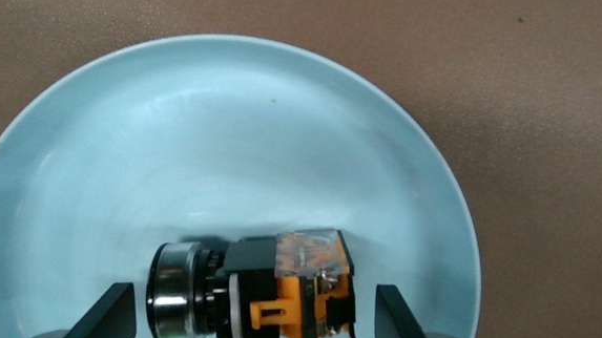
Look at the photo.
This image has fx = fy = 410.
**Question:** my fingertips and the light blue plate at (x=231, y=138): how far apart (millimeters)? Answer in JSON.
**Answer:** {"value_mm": 70}

